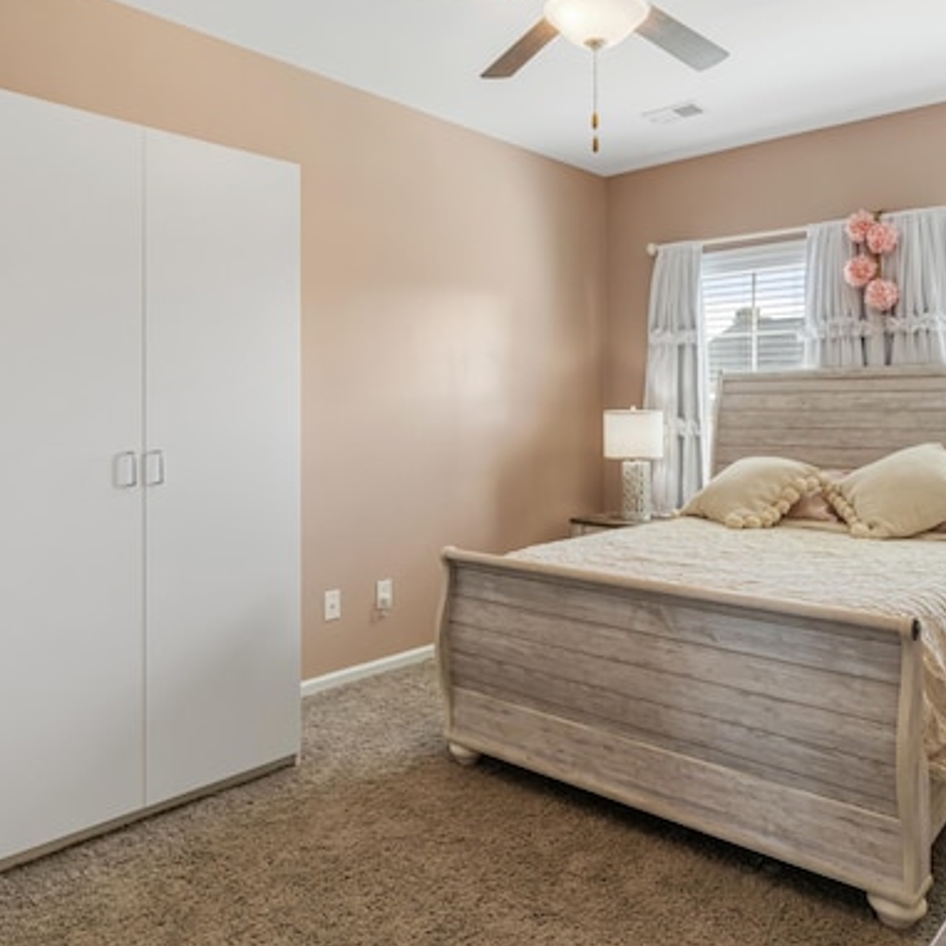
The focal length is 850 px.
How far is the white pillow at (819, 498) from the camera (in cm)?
380.3
